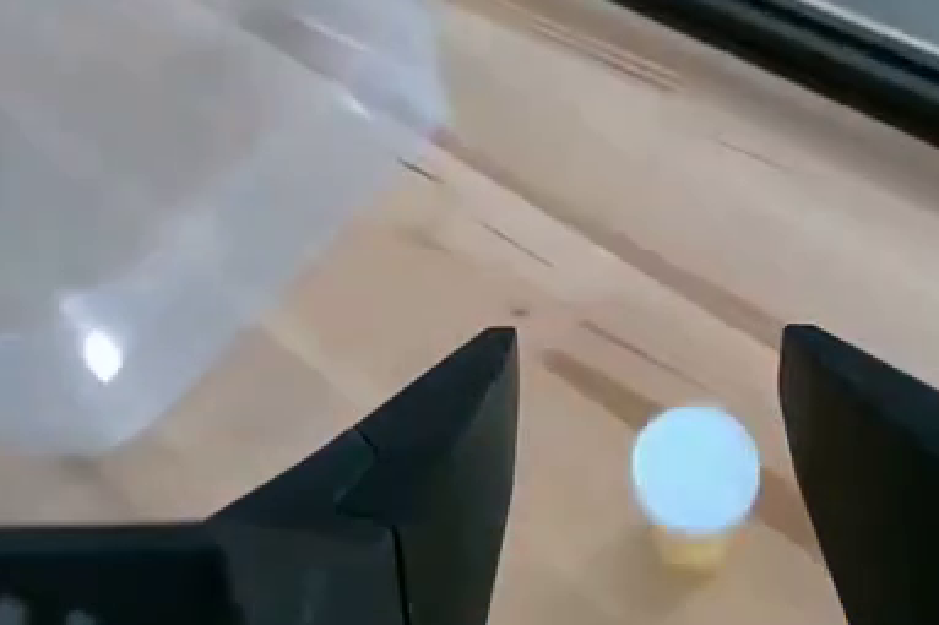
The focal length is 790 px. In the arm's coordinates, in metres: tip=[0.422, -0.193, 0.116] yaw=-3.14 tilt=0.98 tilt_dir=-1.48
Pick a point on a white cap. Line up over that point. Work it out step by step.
White cap: at (697, 457)
Spot straight below the gripper: (684, 486)
Gap right in the picture ≈ 0.003 m
Gap up in the picture ≈ 0.006 m
Picture right, in the arm's axes = (cos(yaw), sin(yaw)) = (cos(-3.14), sin(-3.14)) = (-1.000, -0.002)
Picture up, in the arm's axes = (-sin(yaw), cos(yaw)) = (0.002, -1.000)
Move = gap right × picture right + gap up × picture up = 0.003 × (-1.000, -0.002) + 0.006 × (0.002, -1.000) = (-0.003, -0.006) m
Target = tip + move = (0.422, -0.193) + (-0.003, -0.006) = (0.419, -0.199) m
Distance to move = √((-0.003)² + (-0.006)²) = 0.007 m
Lined up before the move (within 0.02 m)? 0.007 < 0.02, so yes
